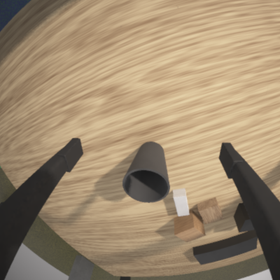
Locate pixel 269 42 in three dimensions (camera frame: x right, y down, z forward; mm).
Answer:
(210, -160, 188)

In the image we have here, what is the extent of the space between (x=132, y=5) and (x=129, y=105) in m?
0.165

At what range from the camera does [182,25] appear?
0.207 m

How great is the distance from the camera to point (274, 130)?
0.257m

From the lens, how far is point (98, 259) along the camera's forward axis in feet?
2.077

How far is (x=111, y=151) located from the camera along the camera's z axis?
33.0 centimetres

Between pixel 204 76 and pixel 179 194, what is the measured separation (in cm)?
23.6

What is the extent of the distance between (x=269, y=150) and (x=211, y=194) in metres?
0.162

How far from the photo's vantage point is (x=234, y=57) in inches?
8.43

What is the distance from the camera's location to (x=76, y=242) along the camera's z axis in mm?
574

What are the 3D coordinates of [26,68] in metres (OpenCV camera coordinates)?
(-0.242, -0.139, 0.276)

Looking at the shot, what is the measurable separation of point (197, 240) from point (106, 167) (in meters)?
0.369

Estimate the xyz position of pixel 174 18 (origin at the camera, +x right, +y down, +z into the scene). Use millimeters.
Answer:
(46, -182, 204)

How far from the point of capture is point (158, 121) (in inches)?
11.27

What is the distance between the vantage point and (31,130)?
0.343m

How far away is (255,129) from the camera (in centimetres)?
26.3

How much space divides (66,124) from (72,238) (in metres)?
0.502
